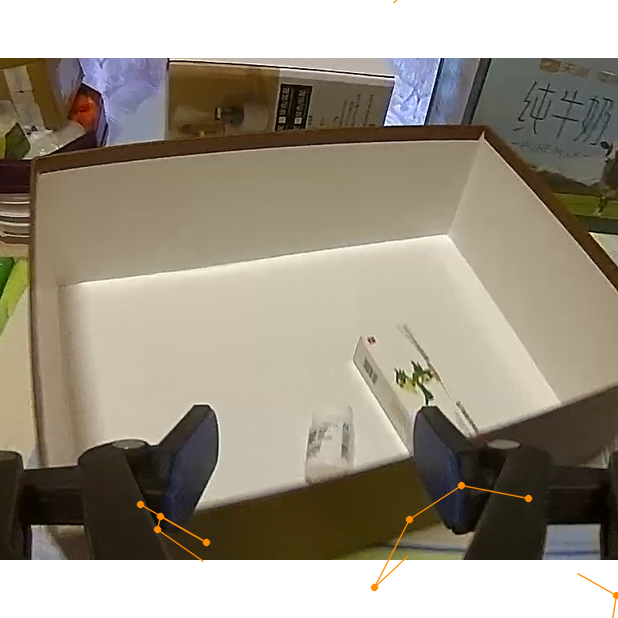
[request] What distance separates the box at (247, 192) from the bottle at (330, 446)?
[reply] approx. 0.188 m
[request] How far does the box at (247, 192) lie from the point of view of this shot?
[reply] approx. 0.415 m
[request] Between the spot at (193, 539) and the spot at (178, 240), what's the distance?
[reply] approx. 0.253 m
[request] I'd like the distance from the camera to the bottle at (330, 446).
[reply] approx. 0.341 m
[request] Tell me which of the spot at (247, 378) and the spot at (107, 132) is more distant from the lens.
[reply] the spot at (107, 132)
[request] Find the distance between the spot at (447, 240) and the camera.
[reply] approx. 0.519 m
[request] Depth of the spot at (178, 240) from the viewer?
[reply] approx. 0.426 m
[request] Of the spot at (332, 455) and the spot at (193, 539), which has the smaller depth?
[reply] the spot at (193, 539)
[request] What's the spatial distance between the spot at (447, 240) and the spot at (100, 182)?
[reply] approx. 0.305 m
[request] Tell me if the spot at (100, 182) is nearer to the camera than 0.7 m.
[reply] yep
